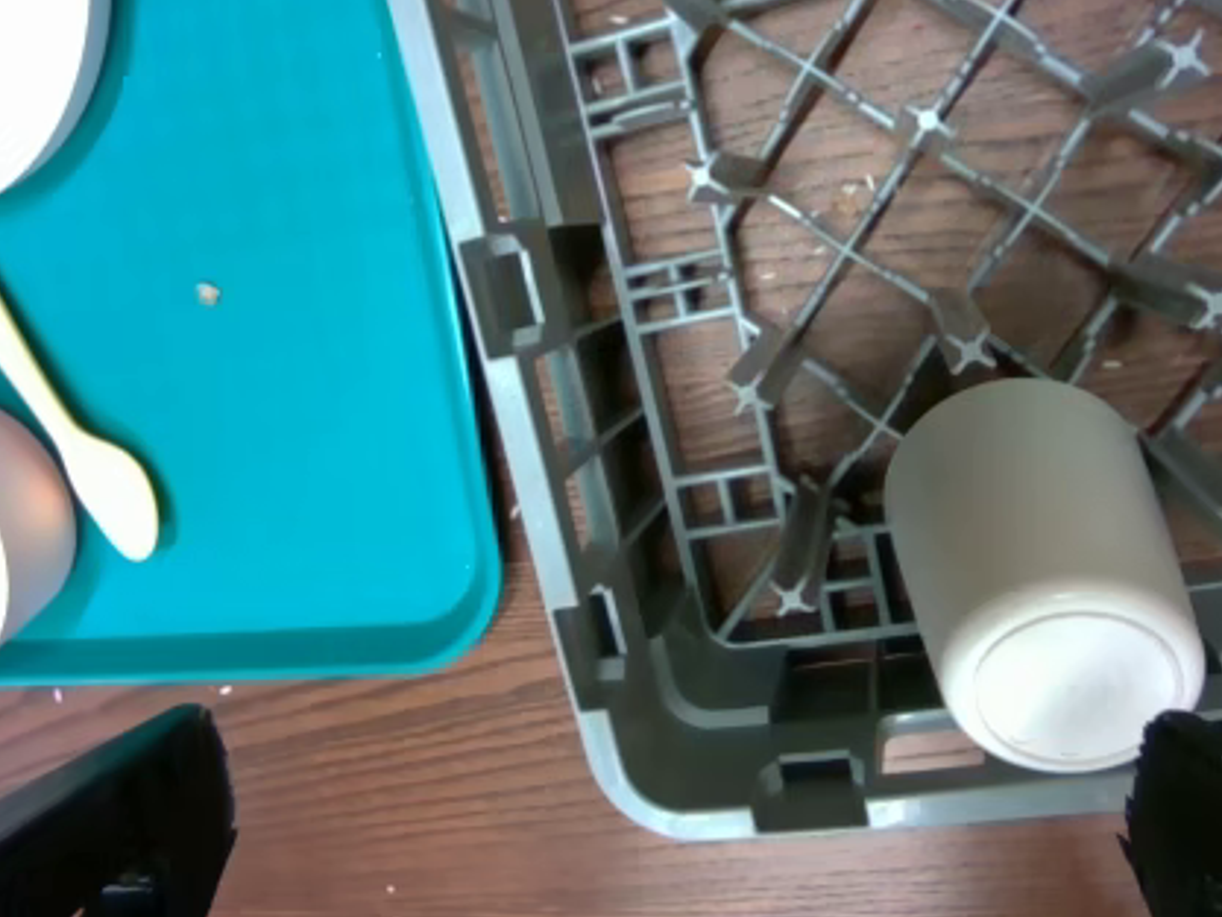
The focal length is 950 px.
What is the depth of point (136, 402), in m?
0.38
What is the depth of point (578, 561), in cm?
24.6
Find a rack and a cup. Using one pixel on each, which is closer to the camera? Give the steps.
Rack: at (625, 681), depth ≈ 26.1 cm
Cup: at (1035, 569), depth ≈ 20.5 cm
Compare the depths: 20.5 < 26.1
Answer: cup
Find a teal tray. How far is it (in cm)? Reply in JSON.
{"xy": [335, 329], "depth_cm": 34.9}
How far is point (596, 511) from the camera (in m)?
0.26
